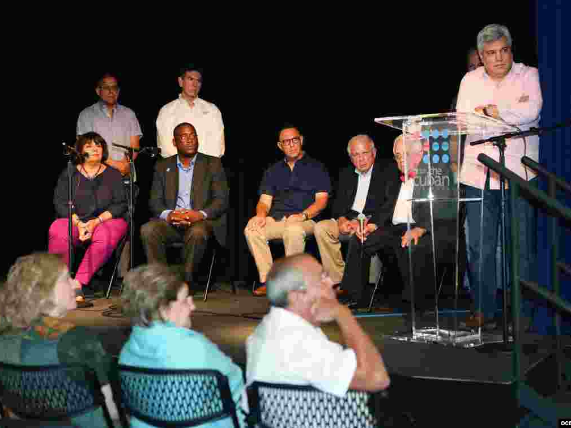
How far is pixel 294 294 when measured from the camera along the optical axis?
2.16 m

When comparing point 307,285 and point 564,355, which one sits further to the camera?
point 564,355

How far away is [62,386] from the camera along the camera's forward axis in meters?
2.20

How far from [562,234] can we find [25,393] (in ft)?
9.77

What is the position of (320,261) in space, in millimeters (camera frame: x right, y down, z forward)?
(278, 371, 6176)

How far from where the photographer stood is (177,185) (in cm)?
611

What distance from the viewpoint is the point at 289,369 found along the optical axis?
2.07m

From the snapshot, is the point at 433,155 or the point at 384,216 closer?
the point at 433,155

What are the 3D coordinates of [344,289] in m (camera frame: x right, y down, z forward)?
(0.40, 0.51, 5.35)

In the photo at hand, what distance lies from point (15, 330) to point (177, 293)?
56cm

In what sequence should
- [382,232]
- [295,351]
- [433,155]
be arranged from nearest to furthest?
[295,351]
[433,155]
[382,232]

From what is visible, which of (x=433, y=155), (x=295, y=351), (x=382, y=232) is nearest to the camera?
(x=295, y=351)

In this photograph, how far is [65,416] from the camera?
2.24 m

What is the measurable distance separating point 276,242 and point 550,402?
320cm

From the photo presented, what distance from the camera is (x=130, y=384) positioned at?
2.12 metres

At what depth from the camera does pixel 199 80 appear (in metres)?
6.45

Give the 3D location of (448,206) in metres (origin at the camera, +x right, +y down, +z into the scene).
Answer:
(0.79, -0.04, 3.82)

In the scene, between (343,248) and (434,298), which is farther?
(343,248)

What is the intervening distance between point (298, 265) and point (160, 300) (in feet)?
1.37

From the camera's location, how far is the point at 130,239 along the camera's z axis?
5834 millimetres

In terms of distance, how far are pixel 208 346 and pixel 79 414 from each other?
1.38ft

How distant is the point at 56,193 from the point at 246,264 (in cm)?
167

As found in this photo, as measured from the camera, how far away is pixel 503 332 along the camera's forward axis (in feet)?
11.6
